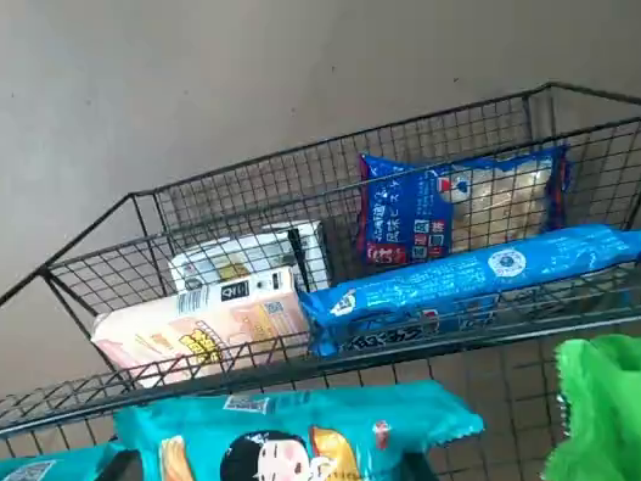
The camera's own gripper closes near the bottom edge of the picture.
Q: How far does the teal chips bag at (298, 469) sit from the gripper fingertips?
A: The gap is 1.5 centimetres.
